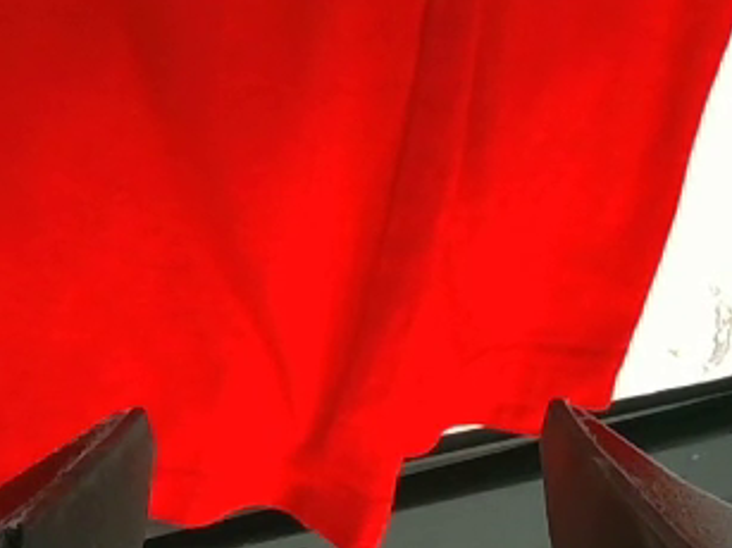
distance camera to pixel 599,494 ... 0.115 m.
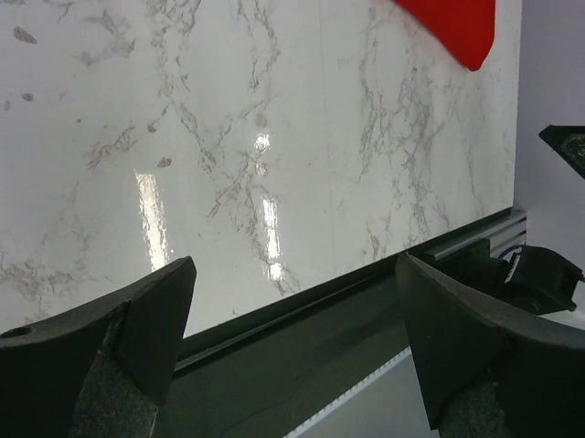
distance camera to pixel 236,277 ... 0.312 m.
